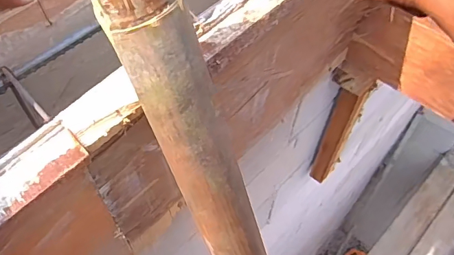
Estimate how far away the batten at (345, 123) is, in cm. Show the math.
Endpoints: (360, 79), (312, 178)
Physical span ~ 24.9 cm
Span in the image = sqrt((360 - 312)**2 + (178 - 79)**2) = 110 px
Focal length ~ 410 px
Distance = focal length * physical span / span in the image = 410 * 24.9 / 110 = 92.8 cm
